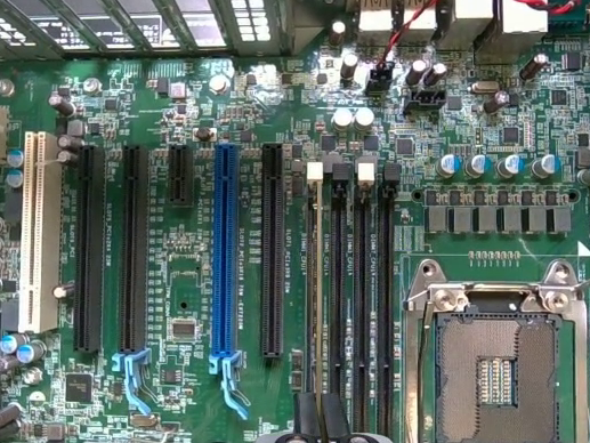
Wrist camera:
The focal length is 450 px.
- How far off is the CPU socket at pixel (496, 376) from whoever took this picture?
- 191 mm
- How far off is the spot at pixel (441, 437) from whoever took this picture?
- 188 mm
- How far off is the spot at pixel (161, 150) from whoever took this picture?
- 204 mm
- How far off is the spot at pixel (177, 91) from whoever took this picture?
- 206 mm
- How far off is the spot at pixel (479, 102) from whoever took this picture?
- 202 mm
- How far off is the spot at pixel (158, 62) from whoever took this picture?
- 208 mm
